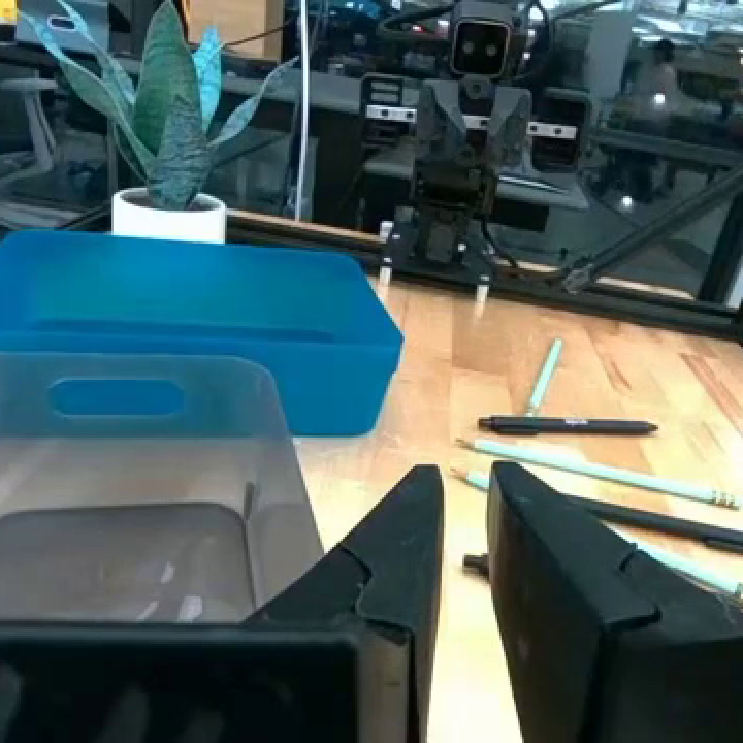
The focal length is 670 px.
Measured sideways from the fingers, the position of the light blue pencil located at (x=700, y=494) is 7.1 inches to the right.
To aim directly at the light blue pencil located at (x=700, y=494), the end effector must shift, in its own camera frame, down.
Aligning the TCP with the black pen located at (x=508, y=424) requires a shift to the right.
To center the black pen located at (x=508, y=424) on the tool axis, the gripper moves 2.4 inches to the right and 5.4 inches down.
